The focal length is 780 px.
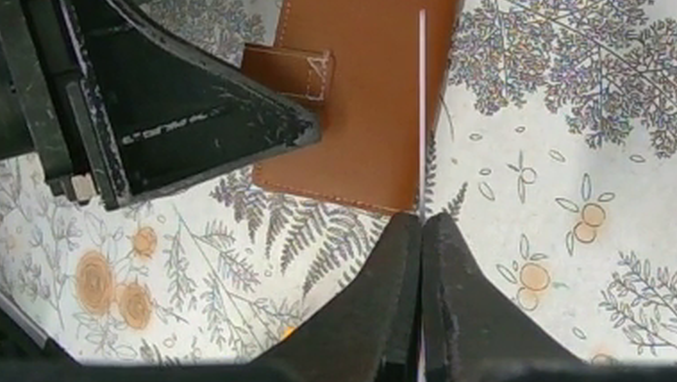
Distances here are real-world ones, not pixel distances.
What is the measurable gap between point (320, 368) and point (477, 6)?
0.27m

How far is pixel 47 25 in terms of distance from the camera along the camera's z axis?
284 mm

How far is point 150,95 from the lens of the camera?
0.30 m

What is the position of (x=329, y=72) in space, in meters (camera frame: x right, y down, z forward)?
(-0.003, -0.051, 0.328)

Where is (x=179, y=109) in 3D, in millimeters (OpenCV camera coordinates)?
(-60, -32, 304)

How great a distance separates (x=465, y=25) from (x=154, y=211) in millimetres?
226

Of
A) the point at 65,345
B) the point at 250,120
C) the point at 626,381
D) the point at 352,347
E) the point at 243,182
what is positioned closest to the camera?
the point at 626,381

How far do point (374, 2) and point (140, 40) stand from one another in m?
0.10

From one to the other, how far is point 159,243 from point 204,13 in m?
0.14

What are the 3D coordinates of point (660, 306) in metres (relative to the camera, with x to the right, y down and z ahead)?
(0.121, 0.044, 0.283)

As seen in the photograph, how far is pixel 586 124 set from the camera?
296 millimetres

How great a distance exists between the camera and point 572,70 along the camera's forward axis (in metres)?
0.30

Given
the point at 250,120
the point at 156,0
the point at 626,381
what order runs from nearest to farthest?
the point at 626,381, the point at 250,120, the point at 156,0

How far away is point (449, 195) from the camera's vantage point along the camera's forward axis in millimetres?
338

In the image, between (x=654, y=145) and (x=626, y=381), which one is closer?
(x=626, y=381)

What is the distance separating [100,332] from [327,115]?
0.814 ft

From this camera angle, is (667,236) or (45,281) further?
(45,281)

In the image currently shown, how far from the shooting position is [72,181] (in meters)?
0.29

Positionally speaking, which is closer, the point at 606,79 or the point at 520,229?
the point at 606,79

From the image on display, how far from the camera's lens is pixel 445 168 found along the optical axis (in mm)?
338

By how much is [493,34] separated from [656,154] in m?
0.09

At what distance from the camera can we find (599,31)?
291 mm

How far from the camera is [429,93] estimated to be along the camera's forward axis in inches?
13.03
